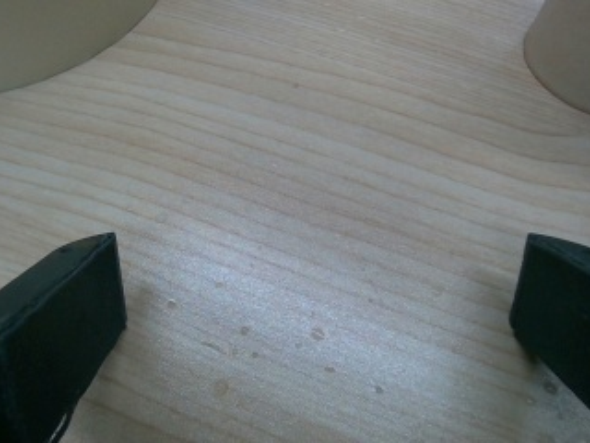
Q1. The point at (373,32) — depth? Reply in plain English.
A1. The camera is 14.3 centimetres from the point at (373,32).

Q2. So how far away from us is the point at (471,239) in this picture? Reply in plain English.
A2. It's about 10.8 centimetres away.

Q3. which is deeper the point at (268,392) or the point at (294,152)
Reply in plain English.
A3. That's the point at (294,152).

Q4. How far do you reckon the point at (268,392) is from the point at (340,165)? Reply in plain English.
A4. About 6.4 centimetres, straight-line.

